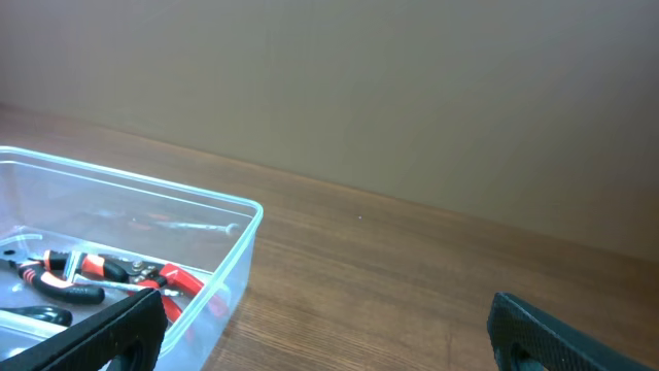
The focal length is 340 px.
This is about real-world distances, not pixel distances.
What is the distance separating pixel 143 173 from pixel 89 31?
33.6 centimetres

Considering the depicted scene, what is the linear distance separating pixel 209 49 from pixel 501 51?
498 mm

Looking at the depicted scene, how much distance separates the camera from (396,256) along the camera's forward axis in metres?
0.47

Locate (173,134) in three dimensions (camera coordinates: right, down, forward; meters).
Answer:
(-0.324, -0.106, 0.705)

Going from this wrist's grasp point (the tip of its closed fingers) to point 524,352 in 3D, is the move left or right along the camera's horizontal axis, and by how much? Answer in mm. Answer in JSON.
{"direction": "right", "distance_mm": 48}

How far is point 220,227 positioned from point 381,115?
355 millimetres

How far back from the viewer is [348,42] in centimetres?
55.3

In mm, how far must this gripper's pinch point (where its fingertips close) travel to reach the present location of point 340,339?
256

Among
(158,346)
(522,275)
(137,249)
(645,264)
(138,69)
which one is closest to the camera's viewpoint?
(158,346)

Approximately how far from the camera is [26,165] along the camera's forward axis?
14.32 inches

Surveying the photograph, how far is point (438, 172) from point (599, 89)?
0.866 feet

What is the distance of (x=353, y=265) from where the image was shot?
433 mm

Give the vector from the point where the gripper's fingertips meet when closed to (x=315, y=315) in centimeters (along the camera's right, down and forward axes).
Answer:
(-1.1, 10.1, 25.0)

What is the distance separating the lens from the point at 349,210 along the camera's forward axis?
0.56m

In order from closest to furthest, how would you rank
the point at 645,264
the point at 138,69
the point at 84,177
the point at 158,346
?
the point at 158,346, the point at 84,177, the point at 645,264, the point at 138,69

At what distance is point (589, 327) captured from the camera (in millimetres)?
395

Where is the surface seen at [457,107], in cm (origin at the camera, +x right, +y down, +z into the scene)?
(21.8, -12.7, 55.3)

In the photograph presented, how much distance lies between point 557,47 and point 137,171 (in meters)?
0.70

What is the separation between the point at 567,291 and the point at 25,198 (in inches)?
27.38

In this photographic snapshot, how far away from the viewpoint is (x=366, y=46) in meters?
0.55

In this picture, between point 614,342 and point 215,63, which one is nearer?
point 614,342

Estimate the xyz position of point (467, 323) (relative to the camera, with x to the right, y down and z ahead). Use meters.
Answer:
(0.158, 0.155, 0.370)

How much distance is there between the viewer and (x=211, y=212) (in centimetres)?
34.6

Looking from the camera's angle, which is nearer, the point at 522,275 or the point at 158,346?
the point at 158,346

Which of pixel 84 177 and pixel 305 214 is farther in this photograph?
pixel 305 214

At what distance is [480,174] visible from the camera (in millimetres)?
587

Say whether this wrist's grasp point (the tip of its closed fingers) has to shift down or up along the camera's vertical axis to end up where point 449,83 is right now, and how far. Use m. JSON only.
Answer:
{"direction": "up", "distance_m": 0.198}
